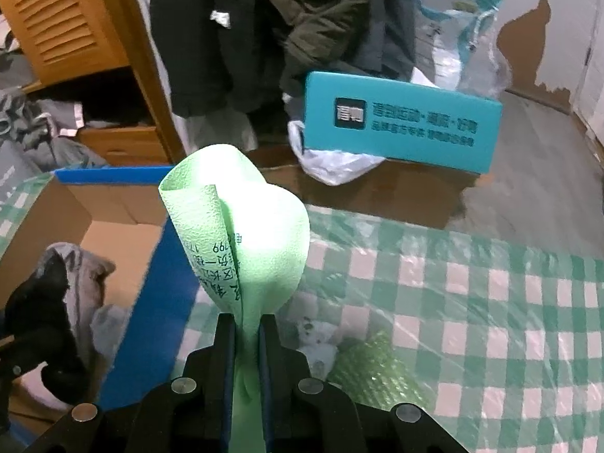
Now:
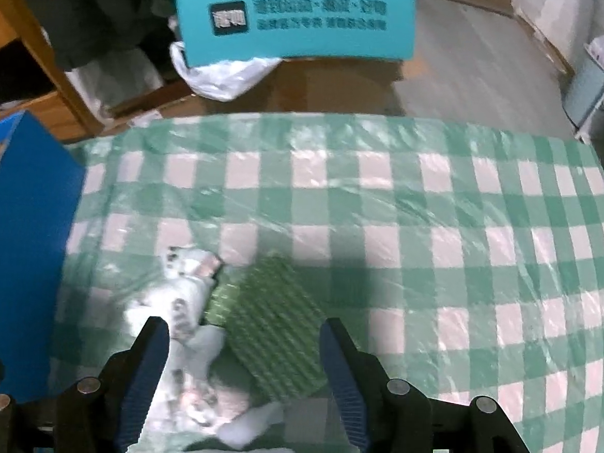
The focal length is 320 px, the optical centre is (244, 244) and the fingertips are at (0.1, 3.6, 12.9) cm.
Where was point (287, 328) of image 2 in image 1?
[385, 391]
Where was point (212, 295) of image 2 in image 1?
[336, 360]
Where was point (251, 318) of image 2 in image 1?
[361, 381]
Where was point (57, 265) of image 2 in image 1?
[187, 309]
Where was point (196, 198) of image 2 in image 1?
[325, 279]
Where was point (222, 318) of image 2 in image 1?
[339, 377]
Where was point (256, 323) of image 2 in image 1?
[364, 384]
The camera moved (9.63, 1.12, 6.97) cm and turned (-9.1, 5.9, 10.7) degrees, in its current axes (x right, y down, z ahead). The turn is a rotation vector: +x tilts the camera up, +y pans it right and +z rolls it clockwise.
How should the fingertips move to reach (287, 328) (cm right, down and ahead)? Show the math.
Same point in image 1: (385, 391)
Lens distortion: too large to triangulate
Depth ≈ 22.3 cm
Right of the camera ≈ 3.1 cm
Down from the camera ≈ 6.0 cm
From the fingertips = (right, down, depth) - fingertips = (3.1, 6.0, 22.3) - (0.1, 3.6, 12.9) = (3.0, 2.4, 9.4) cm
Between the fingers? no
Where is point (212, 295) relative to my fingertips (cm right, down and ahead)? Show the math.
Same point in image 1: (336, 360)
Lens distortion: too large to triangulate
Depth ≈ 24.2 cm
Right of the camera = (x - centre x) * depth / focal length = (212 - 244) * 24.2 / 320 = -2.4 cm
Down from the camera = (y - centre y) * depth / focal length = (295 - 244) * 24.2 / 320 = 3.9 cm
From the fingertips = (right, down, depth) - fingertips = (-2.4, 3.9, 24.2) - (0.1, 3.6, 12.9) = (-2.5, 0.3, 11.3) cm
Between the fingers? no
